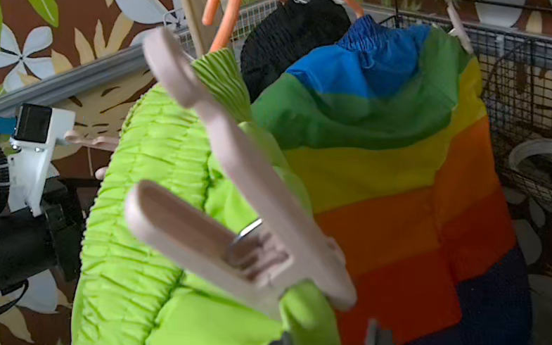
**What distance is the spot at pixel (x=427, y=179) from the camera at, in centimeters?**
46.3 cm

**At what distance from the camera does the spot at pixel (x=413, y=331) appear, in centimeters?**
47.1 cm

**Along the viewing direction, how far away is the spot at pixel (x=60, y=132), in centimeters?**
43.5 cm

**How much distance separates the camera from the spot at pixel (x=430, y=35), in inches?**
17.1 in

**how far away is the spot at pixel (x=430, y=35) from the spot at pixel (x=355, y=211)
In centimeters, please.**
17.2 cm

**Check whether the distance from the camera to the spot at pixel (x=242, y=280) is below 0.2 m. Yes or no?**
yes

